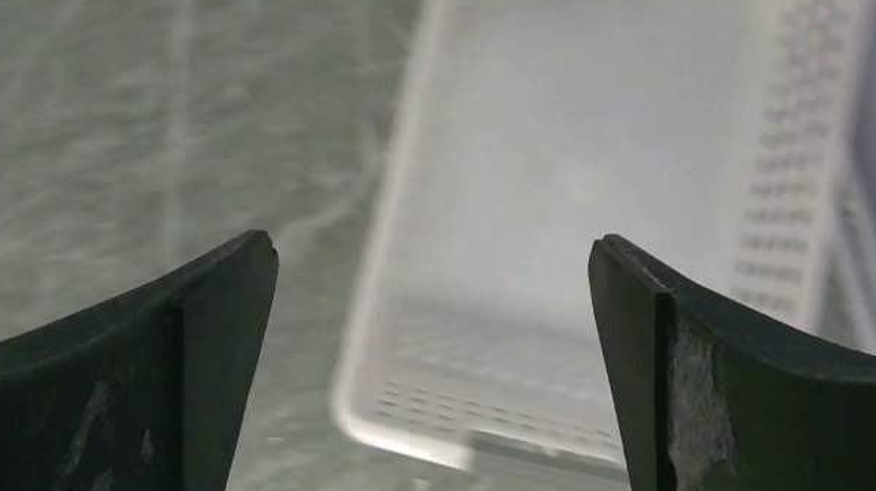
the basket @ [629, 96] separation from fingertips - 27cm
